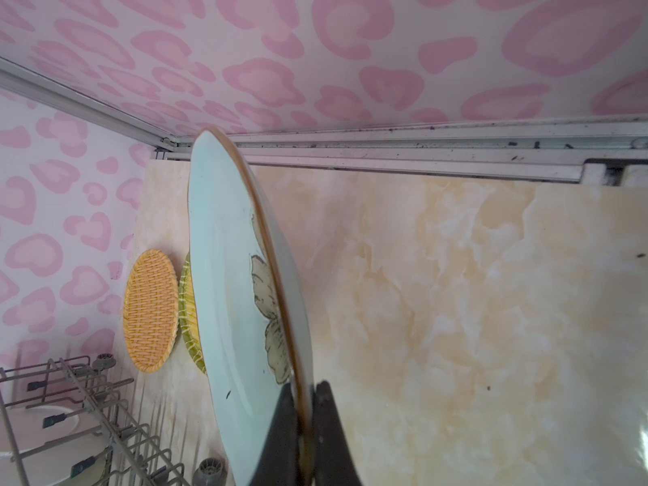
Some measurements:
<question>please estimate depth for point <399, 41>
In centimeters, please. Number only.</question>
<answer>18.9</answer>
<question>Distance of point <423, 79> from the lens, in centimeters? Number only.</question>
<answer>21.9</answer>
<question>Taking point <564, 30> as the reference, how far behind it is point <488, 65> in depth, in centimeters? Number only.</question>
<answer>3.4</answer>
